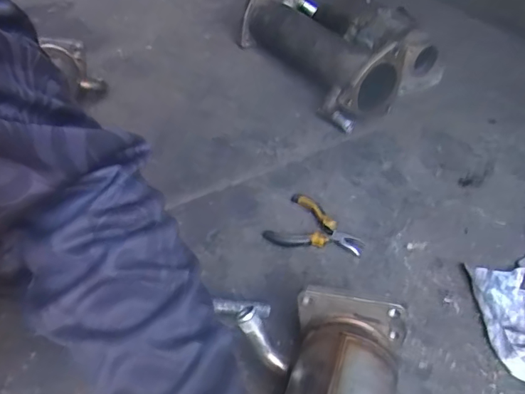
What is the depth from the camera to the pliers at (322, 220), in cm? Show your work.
Edges: (291, 199), (360, 255)
Actual size across the view ≈ 11.1 cm
Apparent size = √((360 − 291)² + (255 − 199)²) = 89 px
Focal length ≈ 500 px
Distance from the camera = focal length × actual size / apparent size = 500 × 11.1 / 89 = 62.4 cm
